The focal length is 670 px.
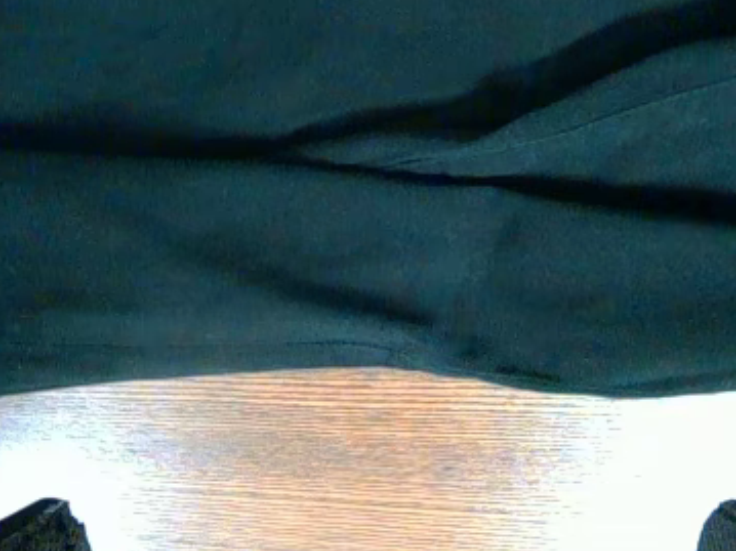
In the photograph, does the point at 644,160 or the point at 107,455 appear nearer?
the point at 644,160

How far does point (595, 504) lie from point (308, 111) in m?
0.186

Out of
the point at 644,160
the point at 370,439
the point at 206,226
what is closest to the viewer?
the point at 644,160

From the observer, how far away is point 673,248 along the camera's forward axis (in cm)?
21.4

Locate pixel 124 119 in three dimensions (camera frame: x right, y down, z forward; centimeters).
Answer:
(-9.1, -5.8, 25.2)

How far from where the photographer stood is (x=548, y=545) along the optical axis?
26.4 cm

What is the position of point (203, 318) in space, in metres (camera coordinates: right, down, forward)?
(-0.059, 0.016, 0.242)

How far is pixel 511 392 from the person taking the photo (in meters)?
0.253

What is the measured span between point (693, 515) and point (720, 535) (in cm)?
18.7

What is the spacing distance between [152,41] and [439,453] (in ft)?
0.625

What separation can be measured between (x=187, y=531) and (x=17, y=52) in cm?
21.1

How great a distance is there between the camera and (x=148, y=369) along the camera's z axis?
0.851 ft

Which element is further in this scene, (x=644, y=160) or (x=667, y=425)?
(x=667, y=425)

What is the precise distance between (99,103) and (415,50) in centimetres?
12.0

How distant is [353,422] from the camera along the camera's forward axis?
0.270 meters

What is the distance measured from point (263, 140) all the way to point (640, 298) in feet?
0.467

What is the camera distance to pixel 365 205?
0.232 m

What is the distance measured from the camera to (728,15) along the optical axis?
0.671 ft

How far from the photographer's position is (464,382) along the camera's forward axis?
0.256 metres

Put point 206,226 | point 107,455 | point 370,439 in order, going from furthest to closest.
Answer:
point 107,455, point 370,439, point 206,226

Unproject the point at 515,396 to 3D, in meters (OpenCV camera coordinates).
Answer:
(0.057, 0.047, 0.253)

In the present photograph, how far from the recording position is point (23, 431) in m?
0.307

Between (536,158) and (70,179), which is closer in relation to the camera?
(536,158)
